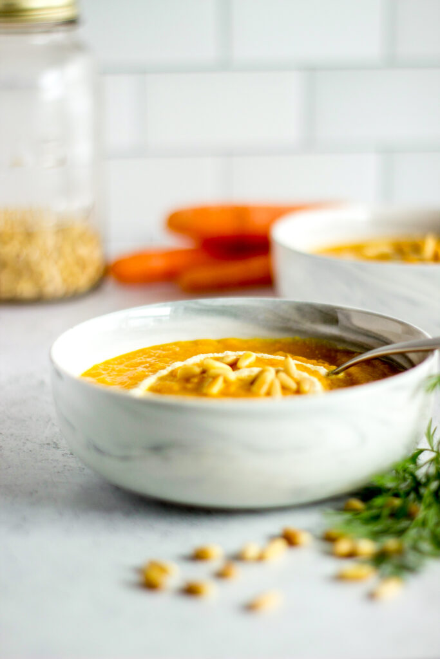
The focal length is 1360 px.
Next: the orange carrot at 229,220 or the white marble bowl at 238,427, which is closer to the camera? white marble bowl
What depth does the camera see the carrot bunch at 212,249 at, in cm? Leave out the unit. 94.6
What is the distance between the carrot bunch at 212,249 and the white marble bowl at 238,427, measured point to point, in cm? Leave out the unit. 37.4
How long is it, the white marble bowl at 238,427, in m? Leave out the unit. 0.163
